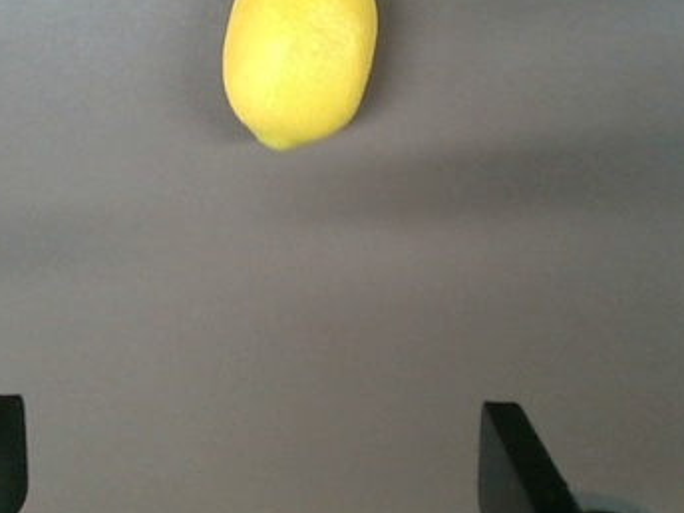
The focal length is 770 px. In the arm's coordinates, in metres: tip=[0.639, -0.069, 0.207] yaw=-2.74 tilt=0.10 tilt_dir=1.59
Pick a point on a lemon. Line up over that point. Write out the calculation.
Lemon: at (299, 50)
Where the gripper would land: (296, 198)
Error right in the picture: about 0.005 m
Error up in the picture: about 0.074 m
Picture right, in the arm's axes = (cos(yaw), sin(yaw)) = (cos(-2.74), sin(-2.74)) = (-0.920, -0.391)
Picture up, in the arm's axes = (-sin(yaw), cos(yaw)) = (0.391, -0.920)
Move = error right * picture right + error up * picture up = 0.005 * (-0.920, -0.391) + 0.074 * (0.391, -0.920) = (0.024, -0.070) m
Target = tip + move = (0.639, -0.069) + (0.024, -0.070) = (0.663, -0.139) m
Distance to move = sqrt(0.024^2 + (-0.070)^2) = 0.074 m
Lined up before moving (within 0.02 m)? 0.074 >= 0.02, so no
